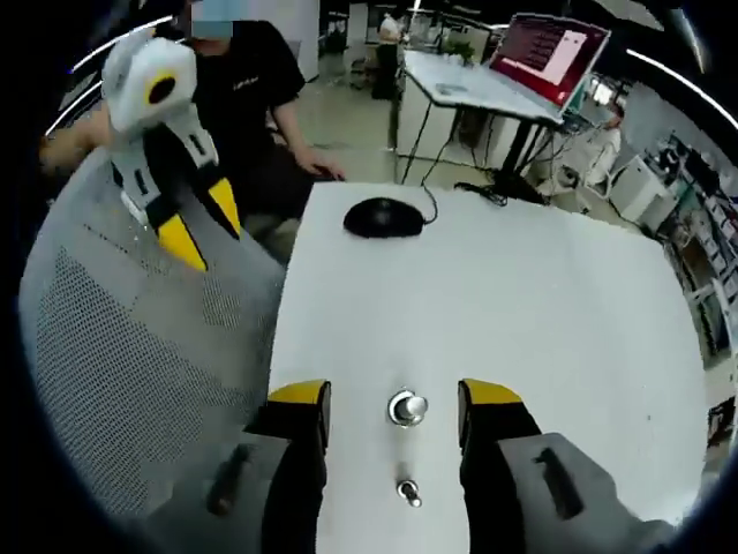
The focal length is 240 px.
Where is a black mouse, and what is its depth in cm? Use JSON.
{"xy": [375, 218], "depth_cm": 33.1}
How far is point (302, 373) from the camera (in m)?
0.236
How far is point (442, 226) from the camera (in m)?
0.366
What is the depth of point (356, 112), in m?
2.500
